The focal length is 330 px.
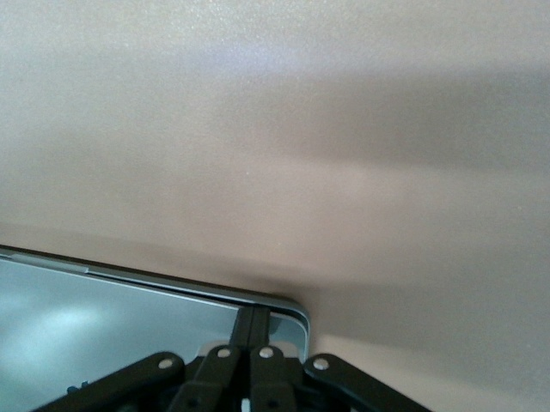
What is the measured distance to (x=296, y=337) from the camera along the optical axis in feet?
0.539

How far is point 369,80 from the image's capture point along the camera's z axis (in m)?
0.118

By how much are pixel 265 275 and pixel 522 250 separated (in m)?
0.108

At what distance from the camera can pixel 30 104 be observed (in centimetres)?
15.6

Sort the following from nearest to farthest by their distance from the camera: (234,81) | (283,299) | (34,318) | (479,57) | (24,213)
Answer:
(479,57), (234,81), (283,299), (24,213), (34,318)

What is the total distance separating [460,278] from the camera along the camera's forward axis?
14.0cm

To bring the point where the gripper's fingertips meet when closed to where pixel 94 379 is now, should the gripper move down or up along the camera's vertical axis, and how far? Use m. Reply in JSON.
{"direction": "down", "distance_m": 0.057}

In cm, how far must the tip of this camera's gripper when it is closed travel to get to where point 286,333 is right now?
1.6

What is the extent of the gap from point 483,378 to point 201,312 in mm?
142

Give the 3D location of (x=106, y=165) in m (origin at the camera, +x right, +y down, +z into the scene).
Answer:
(-0.082, -0.020, 0.159)

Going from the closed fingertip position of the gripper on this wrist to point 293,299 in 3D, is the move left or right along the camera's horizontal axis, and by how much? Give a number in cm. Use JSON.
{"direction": "right", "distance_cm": 1.9}

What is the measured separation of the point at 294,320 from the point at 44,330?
6.66 inches

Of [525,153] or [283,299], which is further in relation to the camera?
[283,299]

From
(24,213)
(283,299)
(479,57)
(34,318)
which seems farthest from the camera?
(34,318)

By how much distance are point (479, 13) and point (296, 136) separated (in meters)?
0.071

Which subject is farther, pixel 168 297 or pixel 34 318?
pixel 34 318

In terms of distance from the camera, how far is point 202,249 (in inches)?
6.53

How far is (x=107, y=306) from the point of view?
18.9 cm

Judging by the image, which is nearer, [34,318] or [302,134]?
[302,134]

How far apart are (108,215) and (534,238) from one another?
191mm

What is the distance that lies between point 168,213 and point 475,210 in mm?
134

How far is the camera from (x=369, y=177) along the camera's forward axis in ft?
0.432

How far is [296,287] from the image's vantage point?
0.162 meters

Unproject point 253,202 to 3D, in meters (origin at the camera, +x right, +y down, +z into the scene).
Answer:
(-0.010, -0.002, 0.148)

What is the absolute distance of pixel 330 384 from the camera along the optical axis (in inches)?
3.89

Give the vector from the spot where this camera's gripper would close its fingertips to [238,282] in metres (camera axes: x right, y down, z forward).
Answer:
(-0.009, -0.021, 0.005)

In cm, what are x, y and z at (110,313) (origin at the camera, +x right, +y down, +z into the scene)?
(-9.6, 6.2, 19.1)
